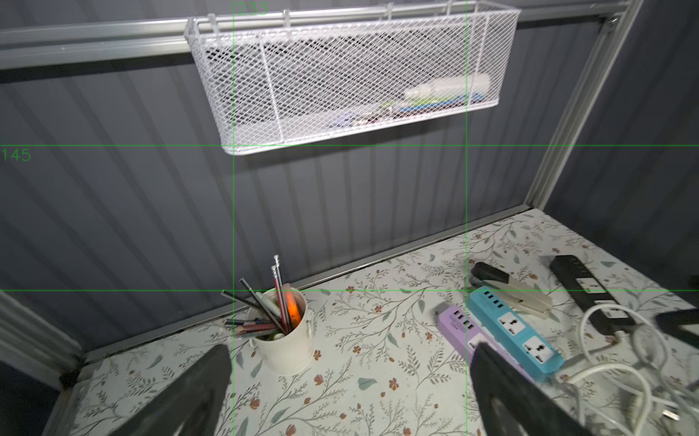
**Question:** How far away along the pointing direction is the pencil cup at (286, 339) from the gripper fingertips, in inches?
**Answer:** Looks like 7.3 in.

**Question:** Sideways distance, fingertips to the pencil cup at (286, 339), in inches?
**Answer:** Probably 3.6 in left.

